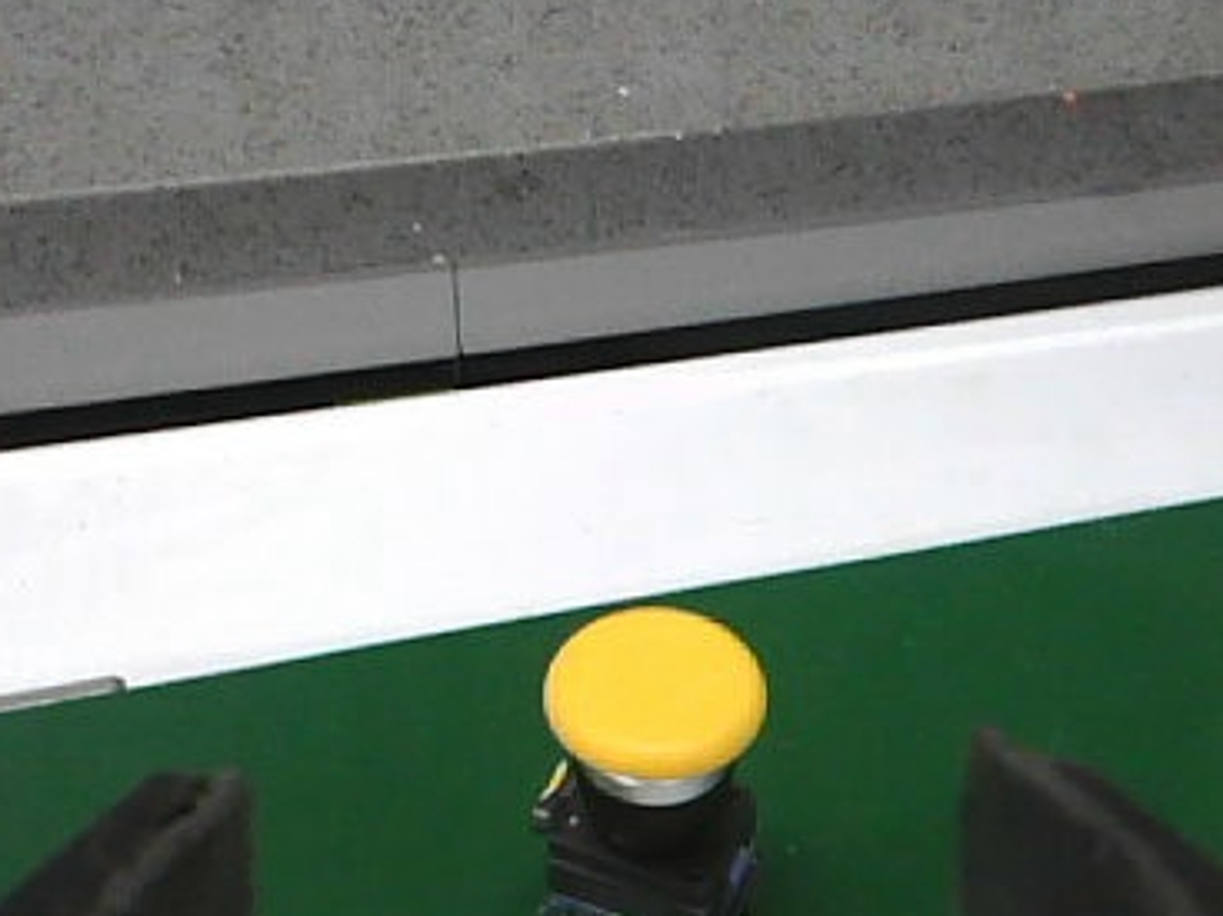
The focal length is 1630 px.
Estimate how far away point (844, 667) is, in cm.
38.4
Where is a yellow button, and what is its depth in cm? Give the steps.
Position in the image: (651, 691)
Endpoints: (544, 692), (764, 692)
Size in the image = 764 - 544 = 220 px
Actual size ≈ 3.7 cm
Depth = focal length · actual size / size in the image = 1630 · 3.7 / 220 = 27.4 cm
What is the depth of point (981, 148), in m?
0.552
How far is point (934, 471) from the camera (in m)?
0.544
